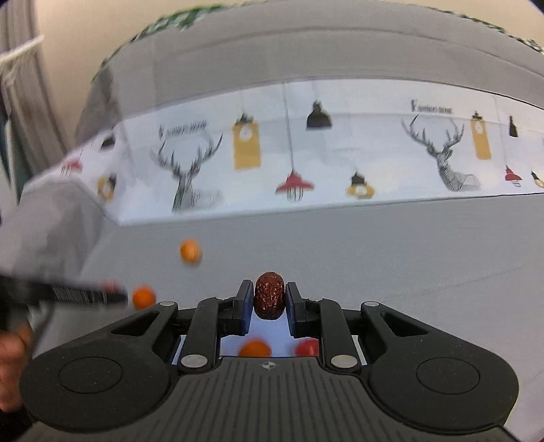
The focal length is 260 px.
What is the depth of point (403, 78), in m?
0.461
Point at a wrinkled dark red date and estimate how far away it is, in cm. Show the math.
Pixel: (269, 295)
Endpoints: (269, 271), (269, 319)
Apparent size = 319 − 271 = 48 px
Real size ≈ 2.7 cm
Distance = focal length × real size ÷ apparent size = 260 × 2.7 ÷ 48 = 14.6 cm
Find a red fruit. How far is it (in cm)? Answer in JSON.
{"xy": [307, 347], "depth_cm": 25.0}
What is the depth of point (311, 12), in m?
0.429
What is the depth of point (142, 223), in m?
0.520
